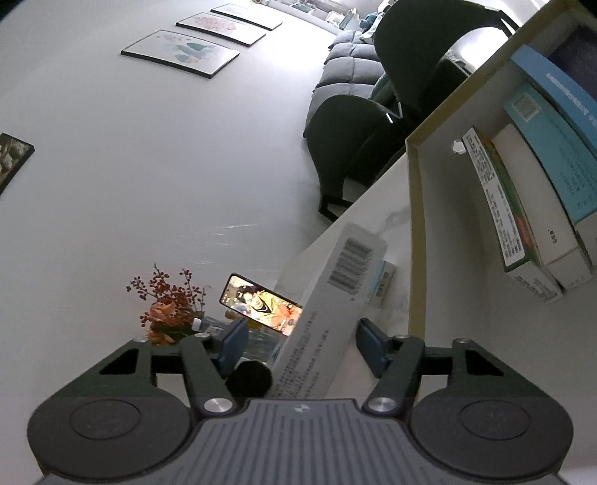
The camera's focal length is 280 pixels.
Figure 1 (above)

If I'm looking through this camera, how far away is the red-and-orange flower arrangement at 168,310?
61.5 cm
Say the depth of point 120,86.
103.2 cm
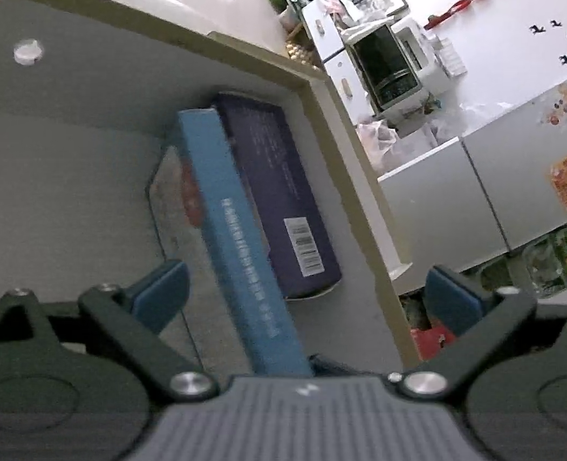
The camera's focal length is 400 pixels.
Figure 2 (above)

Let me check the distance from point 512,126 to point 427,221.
50.3 cm
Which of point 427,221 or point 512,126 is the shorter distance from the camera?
point 512,126
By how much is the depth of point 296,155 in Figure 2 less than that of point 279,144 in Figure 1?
107.3 cm
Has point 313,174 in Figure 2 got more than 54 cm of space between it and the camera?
nope
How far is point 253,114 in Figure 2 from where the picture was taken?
23.4 cm
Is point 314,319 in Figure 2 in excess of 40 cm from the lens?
nope
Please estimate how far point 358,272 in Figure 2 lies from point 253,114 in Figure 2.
11.1 cm
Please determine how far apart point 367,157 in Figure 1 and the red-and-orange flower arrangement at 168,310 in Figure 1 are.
97.1 cm
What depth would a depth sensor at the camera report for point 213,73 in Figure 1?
134.5 cm
